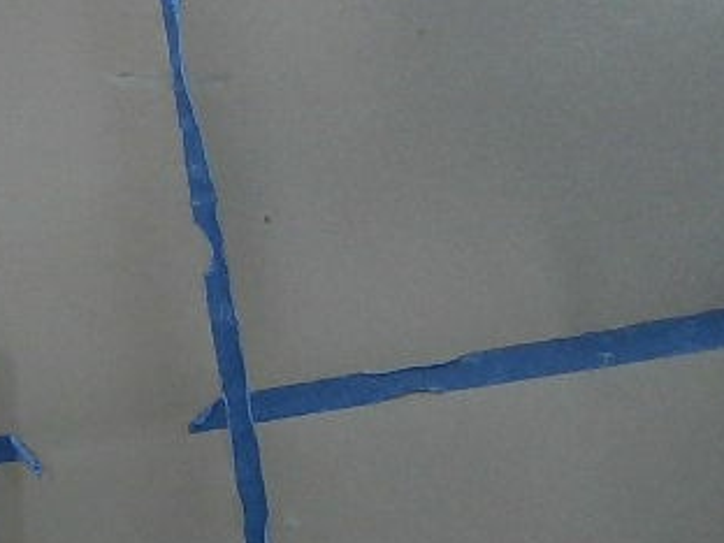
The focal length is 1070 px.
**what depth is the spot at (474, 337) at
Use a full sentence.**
The estimated depth of the spot at (474, 337) from the camera is 31.7 centimeters.

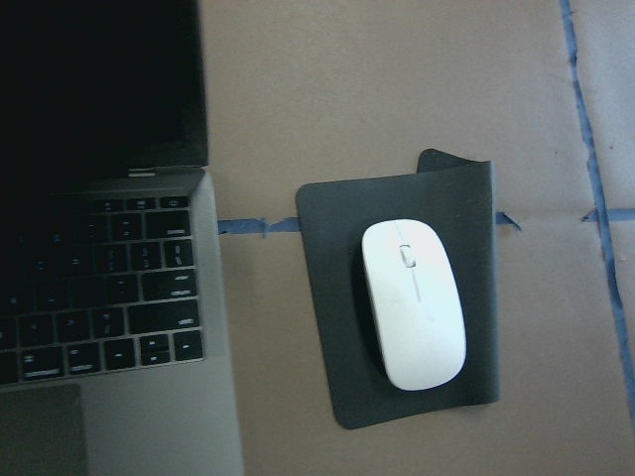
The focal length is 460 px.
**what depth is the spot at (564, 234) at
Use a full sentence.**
The estimated depth of the spot at (564, 234) from the camera is 35.7 centimeters.

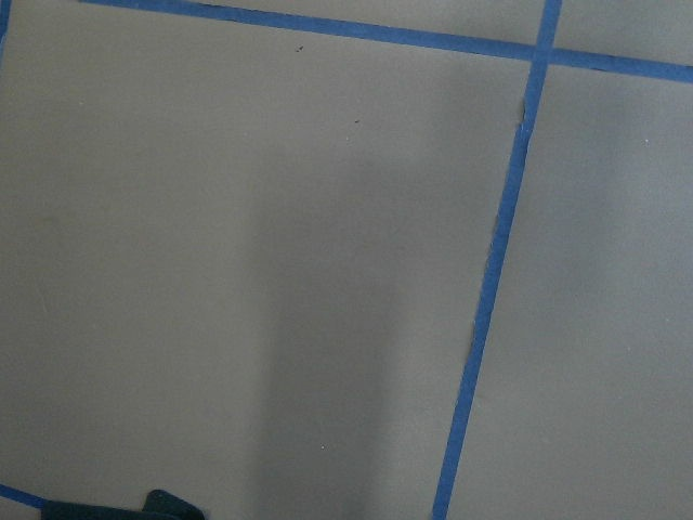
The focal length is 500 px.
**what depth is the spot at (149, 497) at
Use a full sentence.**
The estimated depth of the spot at (149, 497) from the camera is 38.5 centimeters.

